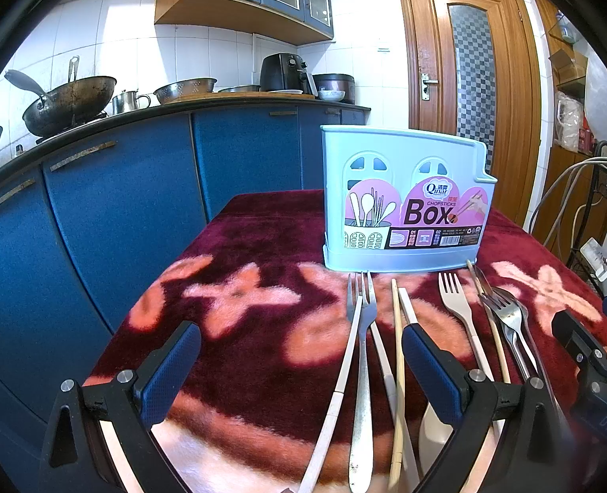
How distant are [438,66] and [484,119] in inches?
16.49

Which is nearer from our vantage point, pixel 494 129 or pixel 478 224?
pixel 478 224

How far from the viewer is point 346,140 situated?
184 mm

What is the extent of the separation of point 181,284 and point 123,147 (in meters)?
0.392

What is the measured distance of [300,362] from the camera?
144 millimetres

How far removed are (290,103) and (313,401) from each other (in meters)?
0.908

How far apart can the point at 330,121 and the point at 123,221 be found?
0.984 meters

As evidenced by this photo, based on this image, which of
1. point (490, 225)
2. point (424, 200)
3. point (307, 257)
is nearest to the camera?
point (424, 200)

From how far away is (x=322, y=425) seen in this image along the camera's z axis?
103 mm

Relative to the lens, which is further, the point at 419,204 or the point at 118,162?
the point at 118,162

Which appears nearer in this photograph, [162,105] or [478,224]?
[478,224]

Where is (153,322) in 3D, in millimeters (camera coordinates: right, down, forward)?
(-125, 62, 168)

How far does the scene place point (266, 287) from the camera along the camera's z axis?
219 mm

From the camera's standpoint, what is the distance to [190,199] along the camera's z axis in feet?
1.888

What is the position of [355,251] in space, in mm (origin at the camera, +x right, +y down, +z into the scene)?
(51, 5, 233)

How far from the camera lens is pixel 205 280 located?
230 mm

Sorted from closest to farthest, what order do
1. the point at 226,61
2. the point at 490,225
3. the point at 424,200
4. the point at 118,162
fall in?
the point at 424,200 < the point at 490,225 < the point at 118,162 < the point at 226,61

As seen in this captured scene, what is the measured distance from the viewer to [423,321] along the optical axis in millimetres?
166

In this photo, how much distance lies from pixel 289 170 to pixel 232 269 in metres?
0.725

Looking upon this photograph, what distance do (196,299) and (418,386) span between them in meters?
0.187

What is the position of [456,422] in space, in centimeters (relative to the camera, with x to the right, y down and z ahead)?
(4.8, 5.4, 5.0)

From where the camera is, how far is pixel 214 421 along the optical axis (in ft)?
0.345

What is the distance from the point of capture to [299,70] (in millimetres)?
1004
